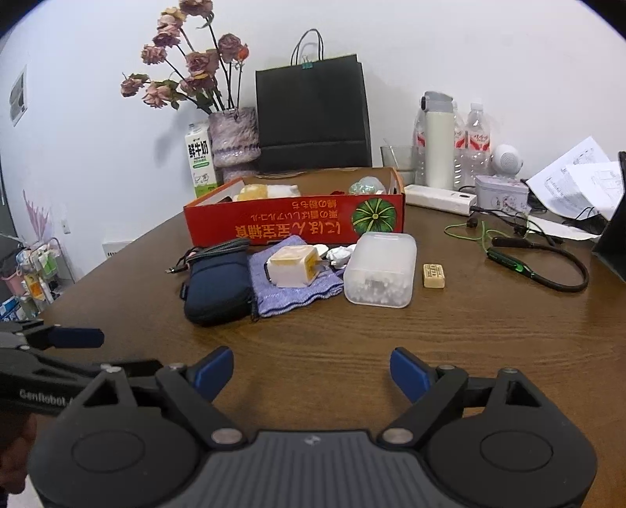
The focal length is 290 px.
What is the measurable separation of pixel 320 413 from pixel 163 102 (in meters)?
0.732

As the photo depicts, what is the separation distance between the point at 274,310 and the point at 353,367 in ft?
0.328

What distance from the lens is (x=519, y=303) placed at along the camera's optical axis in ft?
0.791

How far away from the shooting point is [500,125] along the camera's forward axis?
533mm

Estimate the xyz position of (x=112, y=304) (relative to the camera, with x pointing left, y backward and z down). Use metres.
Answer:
(0.272, -0.324, 0.031)

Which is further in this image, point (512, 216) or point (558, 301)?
point (512, 216)

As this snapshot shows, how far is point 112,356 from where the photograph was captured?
0.771ft

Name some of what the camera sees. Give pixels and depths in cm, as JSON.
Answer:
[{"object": "small eraser", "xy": [433, 276], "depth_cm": 28.1}, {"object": "white charger block", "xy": [294, 266], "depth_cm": 28.9}, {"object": "frosted plastic case", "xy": [382, 270], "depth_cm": 25.7}]

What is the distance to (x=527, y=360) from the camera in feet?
0.593

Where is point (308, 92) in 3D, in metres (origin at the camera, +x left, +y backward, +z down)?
(0.012, -0.548, -0.421)

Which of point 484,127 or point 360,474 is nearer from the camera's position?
point 360,474

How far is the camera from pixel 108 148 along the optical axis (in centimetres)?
86.4

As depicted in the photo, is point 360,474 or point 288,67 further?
point 288,67

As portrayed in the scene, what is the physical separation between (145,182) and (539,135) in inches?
49.87

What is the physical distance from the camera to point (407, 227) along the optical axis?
0.432 metres

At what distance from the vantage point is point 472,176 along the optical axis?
1.946 feet

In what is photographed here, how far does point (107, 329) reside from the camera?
0.907ft

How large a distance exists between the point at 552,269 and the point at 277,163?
0.599 meters
